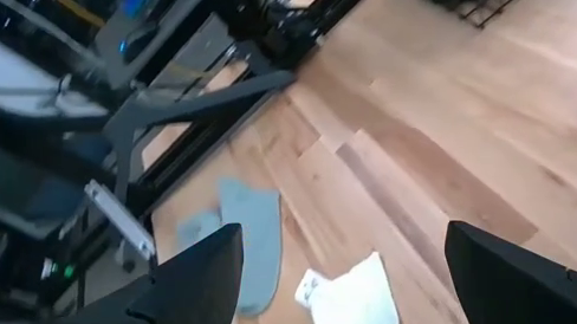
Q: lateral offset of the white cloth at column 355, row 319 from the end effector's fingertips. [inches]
right: 1.0 inches
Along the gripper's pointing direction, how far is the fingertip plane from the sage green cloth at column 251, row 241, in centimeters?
~32.6 centimeters
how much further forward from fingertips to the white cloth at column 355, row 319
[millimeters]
~187 millimeters
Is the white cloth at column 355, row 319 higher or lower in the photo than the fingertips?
lower
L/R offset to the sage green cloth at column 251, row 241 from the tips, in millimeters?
left: 92 millimeters
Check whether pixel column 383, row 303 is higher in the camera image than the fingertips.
no
